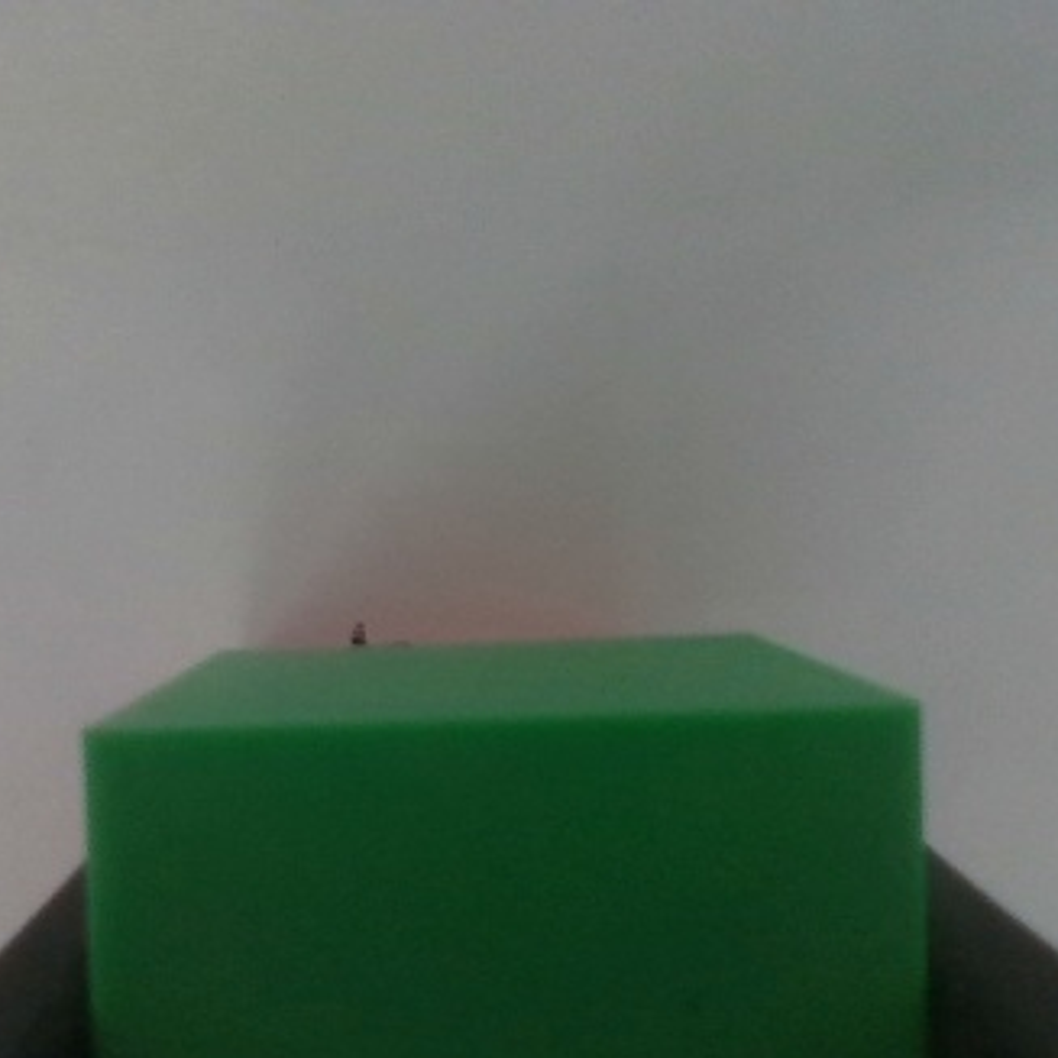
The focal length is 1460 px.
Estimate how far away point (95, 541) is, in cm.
17.2
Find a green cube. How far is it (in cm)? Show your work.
Location: (509, 891)
Edge pixels: (88, 899), (926, 899)
Apparent size = 926 - 88 = 838 px
Real size ≈ 5.3 cm
Depth = focal length × real size / apparent size = 1460 × 5.3 / 838 = 9.2 cm
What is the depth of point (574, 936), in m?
0.09
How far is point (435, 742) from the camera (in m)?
0.09
